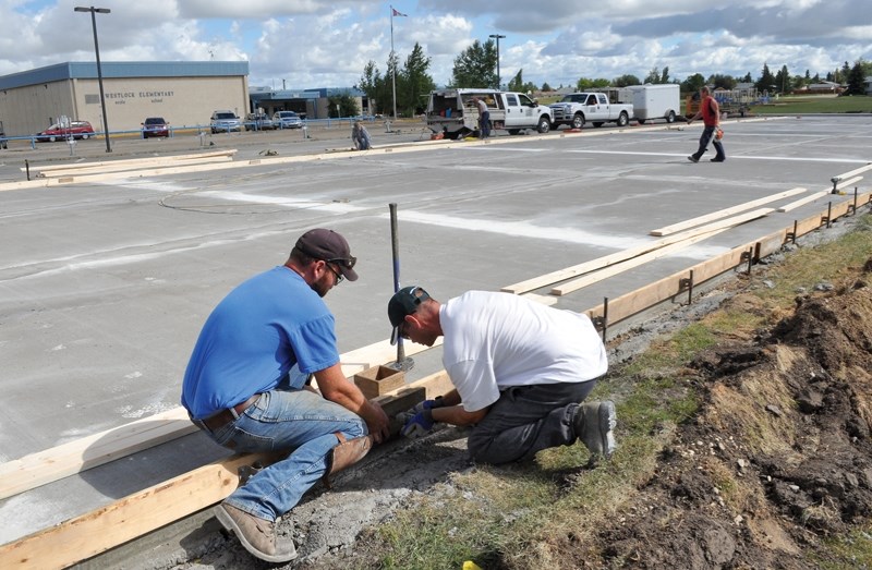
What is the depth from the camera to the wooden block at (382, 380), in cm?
491.4
